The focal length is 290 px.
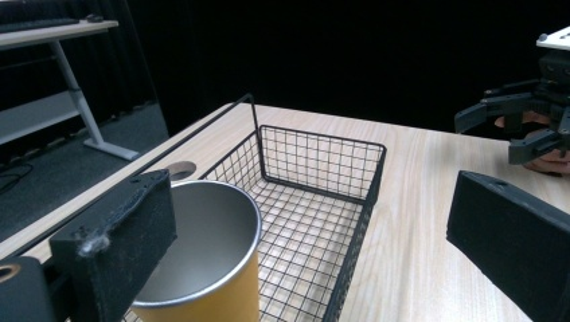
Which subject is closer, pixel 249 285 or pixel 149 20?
pixel 249 285

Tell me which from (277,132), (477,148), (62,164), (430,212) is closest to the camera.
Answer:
(430,212)

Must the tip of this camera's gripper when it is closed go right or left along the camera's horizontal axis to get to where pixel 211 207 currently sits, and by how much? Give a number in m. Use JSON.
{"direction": "left", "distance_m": 0.058}

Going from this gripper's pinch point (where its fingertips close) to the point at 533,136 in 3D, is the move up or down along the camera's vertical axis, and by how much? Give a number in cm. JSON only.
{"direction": "up", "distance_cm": 3.0}

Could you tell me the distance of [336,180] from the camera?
376mm

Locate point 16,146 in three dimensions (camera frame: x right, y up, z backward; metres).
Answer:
(-1.665, 0.085, -1.801)

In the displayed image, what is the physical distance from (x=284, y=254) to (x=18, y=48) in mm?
2011

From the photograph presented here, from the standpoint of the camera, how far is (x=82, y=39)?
1.889 m

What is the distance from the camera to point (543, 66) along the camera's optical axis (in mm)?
307

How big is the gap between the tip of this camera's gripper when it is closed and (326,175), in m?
0.279

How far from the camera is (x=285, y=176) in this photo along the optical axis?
391mm

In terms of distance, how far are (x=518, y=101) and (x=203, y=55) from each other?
1.459 meters

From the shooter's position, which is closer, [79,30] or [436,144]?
[436,144]

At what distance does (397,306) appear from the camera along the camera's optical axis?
0.230m

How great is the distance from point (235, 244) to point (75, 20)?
5.747ft

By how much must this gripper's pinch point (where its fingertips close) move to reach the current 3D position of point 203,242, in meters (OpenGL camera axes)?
(-0.067, -0.051, -0.092)

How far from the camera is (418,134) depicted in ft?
1.527

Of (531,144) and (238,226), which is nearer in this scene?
(238,226)

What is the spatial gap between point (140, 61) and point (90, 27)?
977mm

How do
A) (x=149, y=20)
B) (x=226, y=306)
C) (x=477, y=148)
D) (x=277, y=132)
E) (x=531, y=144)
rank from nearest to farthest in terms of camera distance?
(x=226, y=306) → (x=531, y=144) → (x=477, y=148) → (x=277, y=132) → (x=149, y=20)

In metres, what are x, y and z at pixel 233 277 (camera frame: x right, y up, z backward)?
(-0.022, -0.052, -0.129)

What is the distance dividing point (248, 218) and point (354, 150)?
29.2 centimetres

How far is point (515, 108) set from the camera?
336 millimetres

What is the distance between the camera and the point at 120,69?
7.093 feet

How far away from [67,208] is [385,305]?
0.369 meters

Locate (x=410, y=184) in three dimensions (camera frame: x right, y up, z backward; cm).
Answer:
(15.7, -3.0, -35.9)

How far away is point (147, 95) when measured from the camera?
242.8 cm
